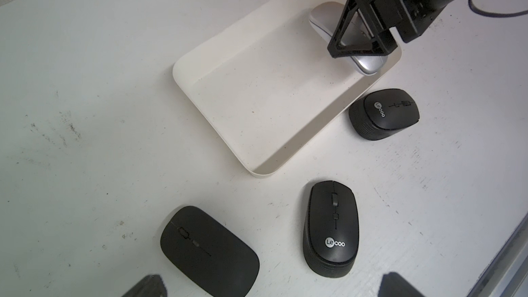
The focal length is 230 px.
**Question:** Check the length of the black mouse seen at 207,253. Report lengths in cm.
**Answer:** 11.0cm.

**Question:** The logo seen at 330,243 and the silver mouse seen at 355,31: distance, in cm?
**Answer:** 21.4cm.

